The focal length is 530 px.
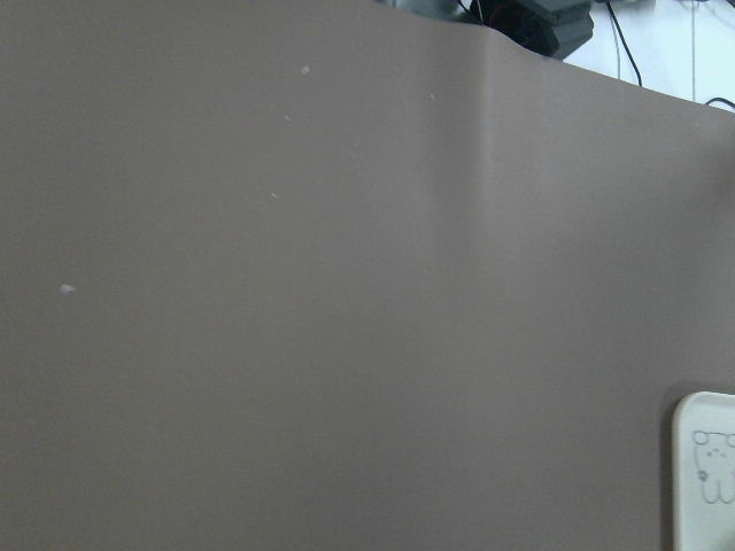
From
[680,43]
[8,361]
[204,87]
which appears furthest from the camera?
[680,43]

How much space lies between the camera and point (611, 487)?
453 mm

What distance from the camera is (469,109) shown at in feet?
1.516

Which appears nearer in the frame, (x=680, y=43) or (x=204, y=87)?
(x=204, y=87)

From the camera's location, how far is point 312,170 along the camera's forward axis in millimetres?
414

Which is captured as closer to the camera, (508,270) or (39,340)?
(39,340)

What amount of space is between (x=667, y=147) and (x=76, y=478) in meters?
0.576

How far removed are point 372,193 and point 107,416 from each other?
0.812ft

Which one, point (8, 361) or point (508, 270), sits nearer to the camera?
point (8, 361)

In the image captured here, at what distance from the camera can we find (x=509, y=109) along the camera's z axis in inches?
18.68

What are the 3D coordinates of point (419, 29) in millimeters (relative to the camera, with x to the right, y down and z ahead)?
(44, -214, 457)

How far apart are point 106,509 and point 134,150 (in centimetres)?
24.1

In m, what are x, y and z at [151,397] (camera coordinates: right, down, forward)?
(-0.146, 0.080, 0.359)

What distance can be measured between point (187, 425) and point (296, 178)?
19.5 centimetres

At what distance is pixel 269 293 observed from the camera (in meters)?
0.391

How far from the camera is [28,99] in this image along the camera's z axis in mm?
361

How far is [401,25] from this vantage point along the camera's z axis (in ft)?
1.484

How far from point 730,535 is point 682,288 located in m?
0.228

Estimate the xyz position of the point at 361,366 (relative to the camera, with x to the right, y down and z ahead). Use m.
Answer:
(-0.005, 0.067, 0.404)

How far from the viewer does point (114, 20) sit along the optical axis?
38.5 cm

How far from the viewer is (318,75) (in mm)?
426

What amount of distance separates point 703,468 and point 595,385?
13.5 cm

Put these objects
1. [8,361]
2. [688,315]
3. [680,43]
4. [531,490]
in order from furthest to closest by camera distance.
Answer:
1. [680,43]
2. [688,315]
3. [531,490]
4. [8,361]
